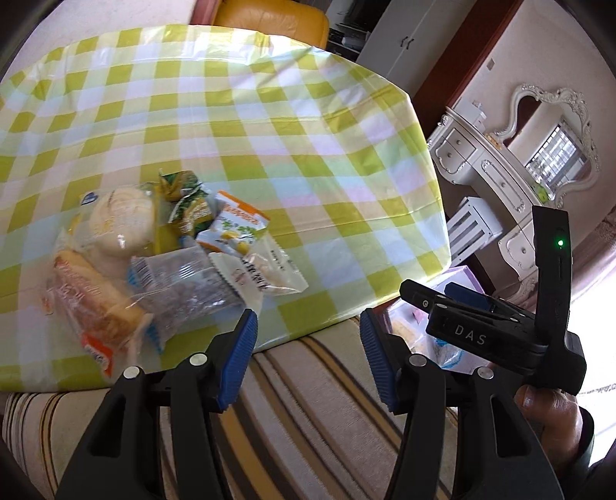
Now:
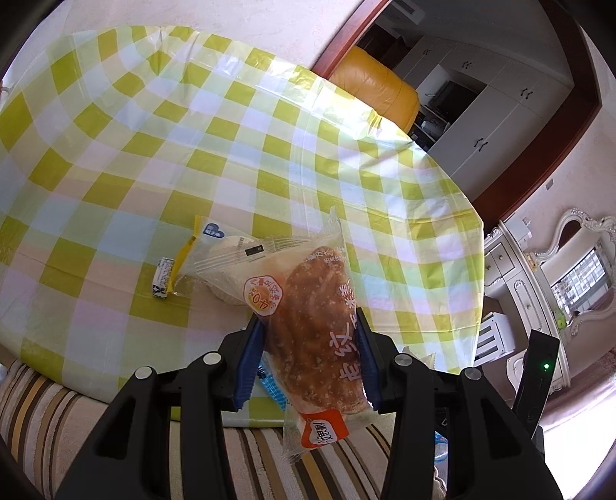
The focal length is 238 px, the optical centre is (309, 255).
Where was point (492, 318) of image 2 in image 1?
[468, 203]
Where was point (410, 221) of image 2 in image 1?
[326, 116]
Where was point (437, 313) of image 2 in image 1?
[385, 198]
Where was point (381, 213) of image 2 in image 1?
[289, 118]
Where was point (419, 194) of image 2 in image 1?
[329, 90]
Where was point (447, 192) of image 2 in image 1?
[360, 78]
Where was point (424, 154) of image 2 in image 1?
[329, 54]
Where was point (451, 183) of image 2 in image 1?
[361, 69]
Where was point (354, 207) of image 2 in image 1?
[254, 122]
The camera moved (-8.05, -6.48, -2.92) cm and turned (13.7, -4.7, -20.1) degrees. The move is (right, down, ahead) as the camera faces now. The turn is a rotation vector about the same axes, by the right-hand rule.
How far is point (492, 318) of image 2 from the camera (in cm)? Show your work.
Match in image 1: (468, 203)
Lens distortion: too large to triangulate
Estimated depth: about 97.1 cm
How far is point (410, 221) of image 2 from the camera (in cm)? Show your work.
Match in image 1: (326, 116)
Lens distortion: too large to triangulate
Estimated depth: about 50.1 cm
